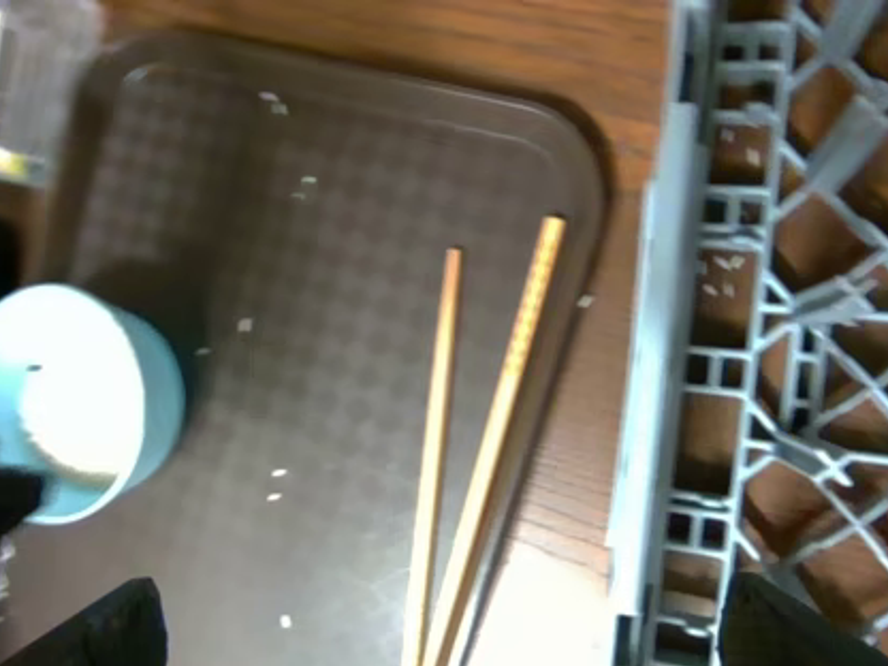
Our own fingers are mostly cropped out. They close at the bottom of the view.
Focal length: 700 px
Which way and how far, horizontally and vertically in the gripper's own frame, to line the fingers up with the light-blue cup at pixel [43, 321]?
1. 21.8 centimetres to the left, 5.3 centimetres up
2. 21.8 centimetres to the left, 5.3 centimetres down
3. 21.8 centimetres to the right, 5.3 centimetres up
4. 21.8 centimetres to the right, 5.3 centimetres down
2
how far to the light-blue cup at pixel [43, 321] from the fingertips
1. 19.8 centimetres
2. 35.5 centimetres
2
